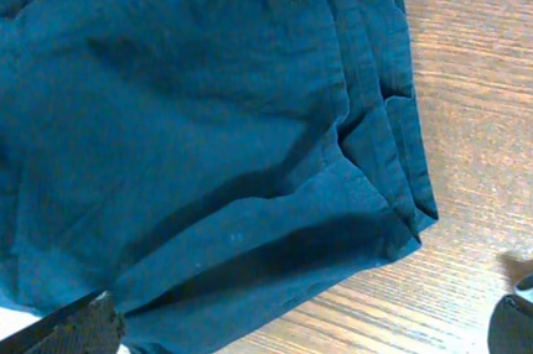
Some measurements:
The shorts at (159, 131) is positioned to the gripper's left.
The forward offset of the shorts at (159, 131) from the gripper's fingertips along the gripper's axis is 8.3 in.
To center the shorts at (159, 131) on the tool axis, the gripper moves 4.3 in to the left and 1.2 in down.
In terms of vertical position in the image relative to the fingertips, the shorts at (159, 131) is further up.
